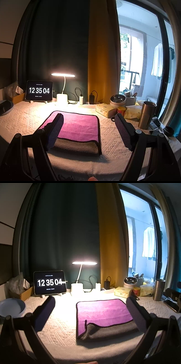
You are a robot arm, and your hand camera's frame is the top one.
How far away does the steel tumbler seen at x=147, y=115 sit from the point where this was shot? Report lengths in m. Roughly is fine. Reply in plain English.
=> Somewhere near 0.37 m.
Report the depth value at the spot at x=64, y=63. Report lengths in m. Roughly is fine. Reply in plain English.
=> Approximately 0.66 m.
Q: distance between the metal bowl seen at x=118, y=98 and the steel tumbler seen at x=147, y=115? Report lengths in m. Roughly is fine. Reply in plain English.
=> 0.29 m
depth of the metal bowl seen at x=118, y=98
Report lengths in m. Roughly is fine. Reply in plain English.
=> I'd say 0.64 m.
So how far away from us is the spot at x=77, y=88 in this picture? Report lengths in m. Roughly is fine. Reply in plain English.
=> Maybe 0.71 m.
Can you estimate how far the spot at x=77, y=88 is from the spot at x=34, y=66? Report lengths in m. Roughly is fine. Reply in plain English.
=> My estimate is 0.46 m.
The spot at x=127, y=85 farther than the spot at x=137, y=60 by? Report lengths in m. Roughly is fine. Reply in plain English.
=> By about 0.32 m.
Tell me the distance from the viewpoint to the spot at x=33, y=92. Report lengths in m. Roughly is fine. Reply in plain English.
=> Approximately 0.62 m.
